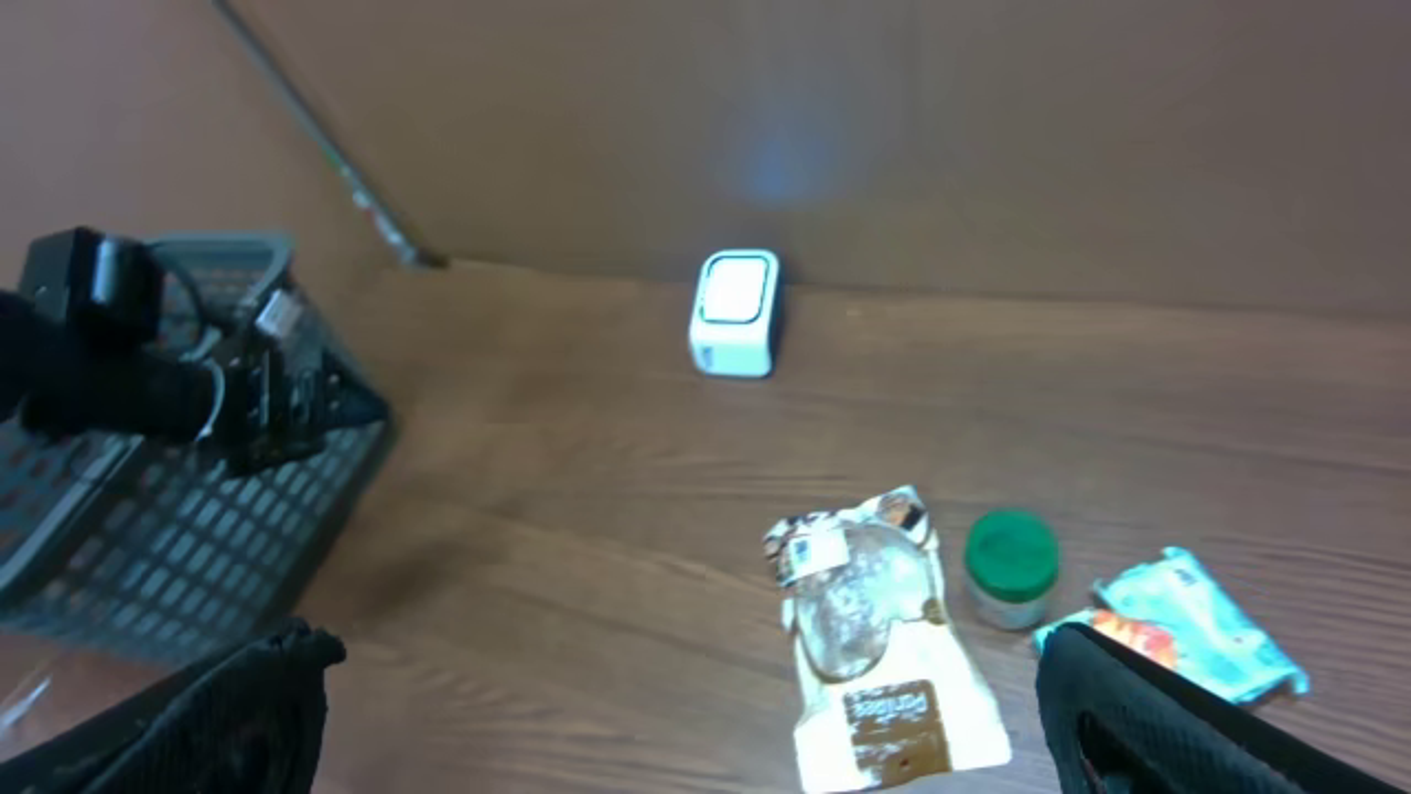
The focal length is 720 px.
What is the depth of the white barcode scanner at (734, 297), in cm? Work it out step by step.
Real size ≈ 14.3 cm
Opposite edges: (734, 250), (734, 376)
Size in the image = 376 − 250 = 126 px
Distance from the camera = focal length × real size ÷ size in the image = 720 × 14.3 ÷ 126 = 81.7 cm
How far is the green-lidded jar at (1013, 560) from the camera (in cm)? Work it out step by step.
Real size ≈ 9.4 cm
Opposite edges: (1013, 510), (1013, 629)
Size in the image = 629 − 510 = 119 px
Distance from the camera = focal length × real size ÷ size in the image = 720 × 9.4 ÷ 119 = 56.9 cm
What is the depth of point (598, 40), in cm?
71.7
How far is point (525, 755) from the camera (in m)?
0.623
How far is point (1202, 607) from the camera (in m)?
0.524
